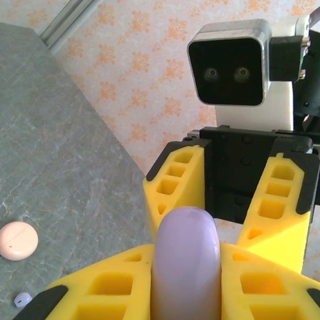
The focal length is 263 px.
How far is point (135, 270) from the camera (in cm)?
7.1
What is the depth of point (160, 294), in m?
0.066
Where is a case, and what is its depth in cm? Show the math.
Location: (187, 253)
Edges: (153, 263), (220, 263)
Apparent size = 220 - 153 = 67 px
Actual size ≈ 1.8 cm
Distance from the camera = focal length · actual size / apparent size = 263 · 1.8 / 67 = 7.1 cm
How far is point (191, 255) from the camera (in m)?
0.070
